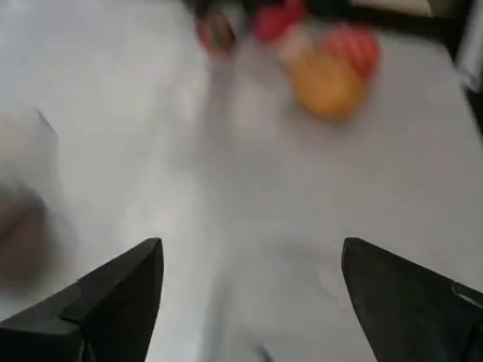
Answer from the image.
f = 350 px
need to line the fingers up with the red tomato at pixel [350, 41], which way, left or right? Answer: right
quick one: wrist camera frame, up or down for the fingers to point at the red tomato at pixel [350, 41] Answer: up
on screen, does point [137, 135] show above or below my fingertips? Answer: above
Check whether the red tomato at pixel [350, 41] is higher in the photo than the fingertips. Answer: yes
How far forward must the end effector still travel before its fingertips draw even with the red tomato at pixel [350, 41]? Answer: 14.5 inches
